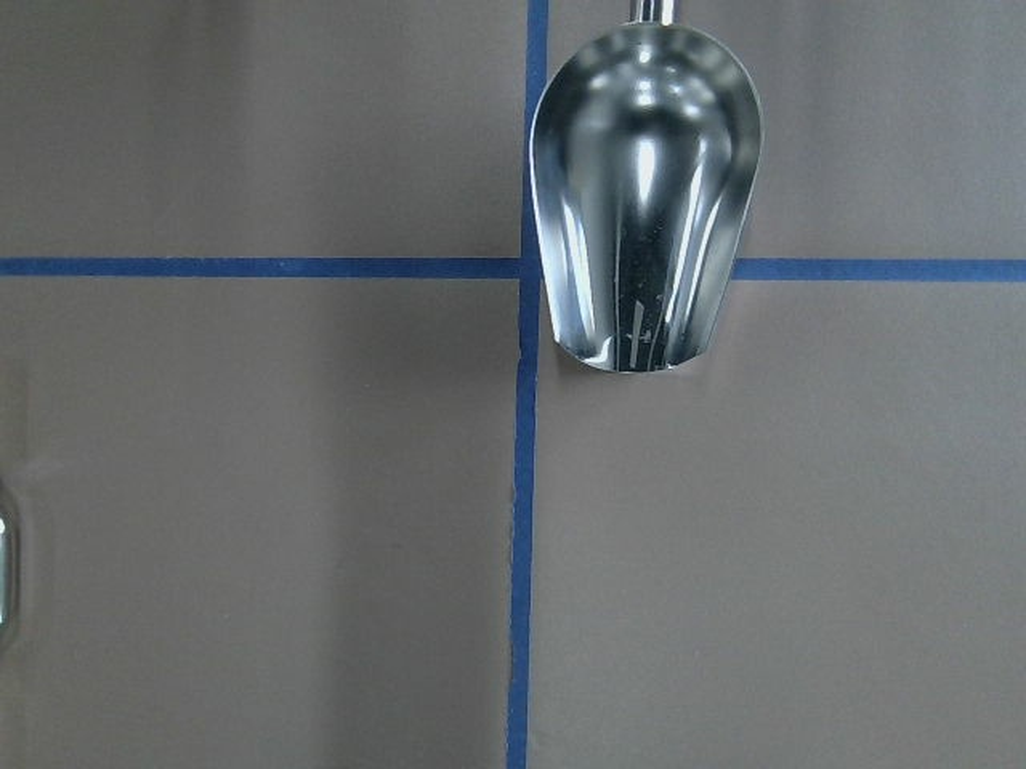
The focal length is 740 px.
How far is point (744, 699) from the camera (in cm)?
34.7
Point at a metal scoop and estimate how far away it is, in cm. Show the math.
Position in the image: (646, 135)
Opposite edges: (533, 185), (751, 185)
Size in pixels = 751 - 533 = 218 px
Physical size ≈ 9.3 cm
Depth = focal length · physical size / size in pixels = 740 · 9.3 / 218 = 31.6 cm
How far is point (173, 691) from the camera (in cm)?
38.3
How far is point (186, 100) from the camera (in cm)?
38.2
